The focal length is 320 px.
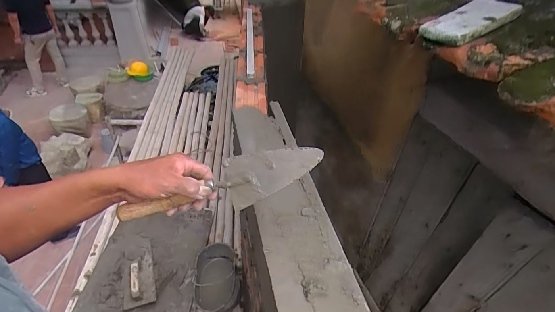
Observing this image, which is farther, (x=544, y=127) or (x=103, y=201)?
(x=544, y=127)

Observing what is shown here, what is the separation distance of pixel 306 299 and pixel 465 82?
2.972 ft

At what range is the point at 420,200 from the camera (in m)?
1.276

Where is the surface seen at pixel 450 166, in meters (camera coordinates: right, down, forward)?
(0.598, 0.037, 1.096)

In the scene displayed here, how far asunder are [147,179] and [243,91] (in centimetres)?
59.2

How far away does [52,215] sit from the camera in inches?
15.68

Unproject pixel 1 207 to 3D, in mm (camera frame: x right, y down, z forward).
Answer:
(-339, 63, 389)

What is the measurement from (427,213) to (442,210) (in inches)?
2.89

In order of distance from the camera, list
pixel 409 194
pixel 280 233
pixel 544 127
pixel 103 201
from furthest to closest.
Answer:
1. pixel 409 194
2. pixel 544 127
3. pixel 280 233
4. pixel 103 201

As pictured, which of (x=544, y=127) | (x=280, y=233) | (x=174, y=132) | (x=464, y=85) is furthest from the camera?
(x=174, y=132)

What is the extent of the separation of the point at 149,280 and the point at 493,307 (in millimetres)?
1305

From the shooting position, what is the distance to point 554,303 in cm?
86.6

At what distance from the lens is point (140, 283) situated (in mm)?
1337

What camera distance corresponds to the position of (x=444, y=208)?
1.171 meters

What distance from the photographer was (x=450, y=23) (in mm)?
749

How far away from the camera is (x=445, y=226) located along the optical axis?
1.201 m

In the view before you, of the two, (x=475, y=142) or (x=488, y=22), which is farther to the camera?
(x=475, y=142)

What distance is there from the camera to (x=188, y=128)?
100.08 inches

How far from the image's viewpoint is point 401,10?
0.894m

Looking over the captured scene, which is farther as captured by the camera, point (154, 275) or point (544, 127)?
point (154, 275)

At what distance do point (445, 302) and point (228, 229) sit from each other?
1120mm

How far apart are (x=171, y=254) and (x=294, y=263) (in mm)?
1175

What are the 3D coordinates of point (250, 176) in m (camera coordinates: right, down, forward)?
(-0.042, 0.032, 0.494)
